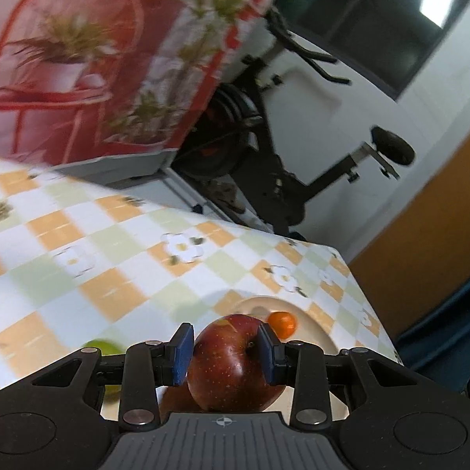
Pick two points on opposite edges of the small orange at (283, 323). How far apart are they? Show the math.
Actual span ≈ 3.7 cm
Opposite edges: (274, 311), (292, 335)
Span in pixels = √((292 - 274)² + (335 - 311)²) = 30 px
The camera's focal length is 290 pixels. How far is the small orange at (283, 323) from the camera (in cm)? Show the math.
Depth = focal length · actual span / span in pixels = 290 · 3.7 / 30 = 35.8 cm
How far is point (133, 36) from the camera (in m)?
0.61
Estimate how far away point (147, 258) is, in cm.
35.2
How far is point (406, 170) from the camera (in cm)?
115.4
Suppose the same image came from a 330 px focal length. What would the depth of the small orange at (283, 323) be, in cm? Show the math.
Depth = focal length · actual span / span in pixels = 330 · 3.7 / 30 = 40.7 cm
